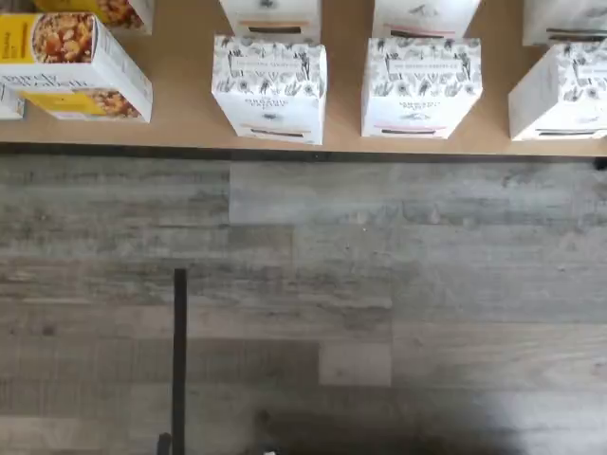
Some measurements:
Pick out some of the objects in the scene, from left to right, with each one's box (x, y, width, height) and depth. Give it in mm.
white patterned box: [0, 83, 25, 37], 782 mm
yellow white cereal box: [0, 12, 153, 110], 615 mm
white patterned box: [212, 36, 115, 109], 622 mm
white patterned box: [362, 38, 121, 100], 619 mm
white patterned box: [508, 43, 99, 97], 612 mm

